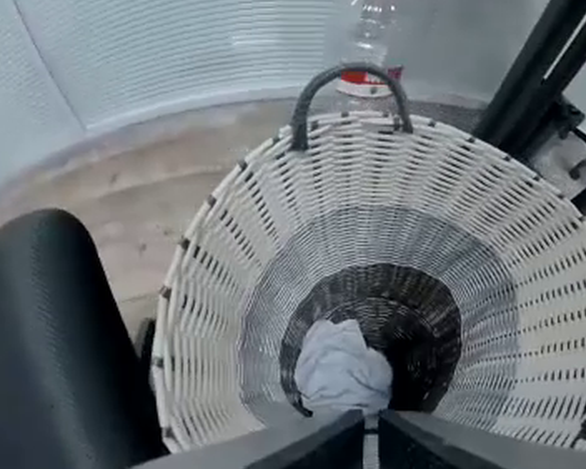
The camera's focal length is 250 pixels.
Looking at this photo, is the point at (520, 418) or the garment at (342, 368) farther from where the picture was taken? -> My answer is the garment at (342, 368).
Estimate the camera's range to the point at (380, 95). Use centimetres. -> Maybe 74.6 cm.
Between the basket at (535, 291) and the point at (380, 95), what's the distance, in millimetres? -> I get 731 mm.
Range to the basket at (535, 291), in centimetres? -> Maybe 23.5 cm.
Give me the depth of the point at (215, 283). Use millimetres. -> 223 mm from the camera.
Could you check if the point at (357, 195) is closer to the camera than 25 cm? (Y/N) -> N
